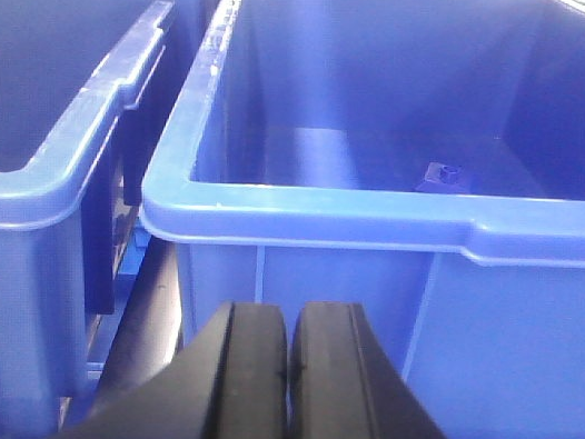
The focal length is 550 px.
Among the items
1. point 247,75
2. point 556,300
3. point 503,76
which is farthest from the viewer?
point 503,76

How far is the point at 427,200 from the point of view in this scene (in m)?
0.202

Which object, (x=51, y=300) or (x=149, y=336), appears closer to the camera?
(x=51, y=300)

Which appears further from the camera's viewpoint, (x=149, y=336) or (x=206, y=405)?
(x=149, y=336)

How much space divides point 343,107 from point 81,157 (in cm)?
46.3

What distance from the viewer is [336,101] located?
0.643m

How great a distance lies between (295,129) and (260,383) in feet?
1.895

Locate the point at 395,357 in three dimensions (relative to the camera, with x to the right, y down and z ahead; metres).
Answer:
(0.045, 0.060, 0.244)

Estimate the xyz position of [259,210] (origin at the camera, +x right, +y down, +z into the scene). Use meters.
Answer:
(-0.011, -0.003, 0.191)

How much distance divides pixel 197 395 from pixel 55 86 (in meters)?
0.488

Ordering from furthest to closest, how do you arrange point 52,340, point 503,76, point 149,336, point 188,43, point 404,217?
1. point 503,76
2. point 188,43
3. point 149,336
4. point 52,340
5. point 404,217

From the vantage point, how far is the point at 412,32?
610mm

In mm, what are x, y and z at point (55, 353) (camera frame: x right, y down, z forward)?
(-109, 62, 253)

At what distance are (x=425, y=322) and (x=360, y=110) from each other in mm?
452

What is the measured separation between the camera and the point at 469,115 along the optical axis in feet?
2.149

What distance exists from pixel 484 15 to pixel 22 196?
0.553 meters

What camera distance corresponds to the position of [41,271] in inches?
8.63

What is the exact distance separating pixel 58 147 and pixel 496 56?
538mm

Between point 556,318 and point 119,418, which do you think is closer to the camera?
point 119,418

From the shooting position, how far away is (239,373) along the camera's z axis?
93 millimetres

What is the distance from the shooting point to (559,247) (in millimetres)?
196

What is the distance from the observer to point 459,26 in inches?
23.96

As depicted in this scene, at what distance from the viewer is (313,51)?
61.4cm
